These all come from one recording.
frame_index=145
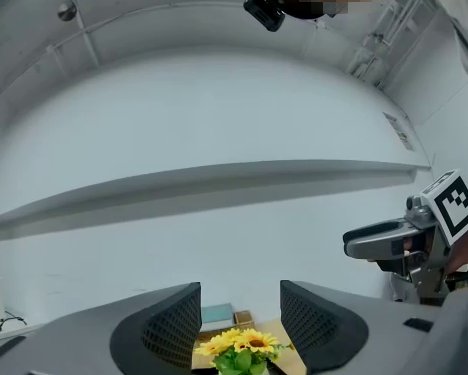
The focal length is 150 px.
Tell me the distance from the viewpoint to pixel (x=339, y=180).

Looks like 86.7 centimeters.

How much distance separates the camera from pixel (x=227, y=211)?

71.9 centimeters.

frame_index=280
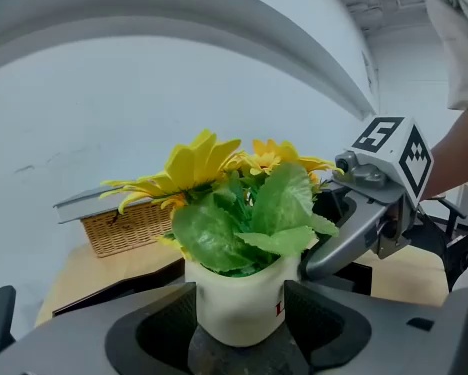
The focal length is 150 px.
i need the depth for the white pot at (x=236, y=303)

Around 7.6 centimeters.

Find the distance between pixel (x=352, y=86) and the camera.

Pixel (x=352, y=86) sits about 88.8 centimeters away.

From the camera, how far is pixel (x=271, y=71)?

The depth is 58.9 centimeters.

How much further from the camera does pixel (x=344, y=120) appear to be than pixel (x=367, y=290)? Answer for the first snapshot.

Around 28.1 centimeters, I think.

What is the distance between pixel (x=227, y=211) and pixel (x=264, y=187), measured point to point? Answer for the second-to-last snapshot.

Estimated: 23.6 centimeters.

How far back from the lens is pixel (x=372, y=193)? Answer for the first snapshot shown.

That's 86.4 centimeters.

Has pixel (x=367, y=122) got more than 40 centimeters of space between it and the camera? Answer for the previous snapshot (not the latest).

Yep.

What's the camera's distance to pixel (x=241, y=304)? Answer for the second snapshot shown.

Maybe 7.6 centimeters.

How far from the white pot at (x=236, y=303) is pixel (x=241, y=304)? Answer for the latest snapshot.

Best guess: 0.3 centimeters.

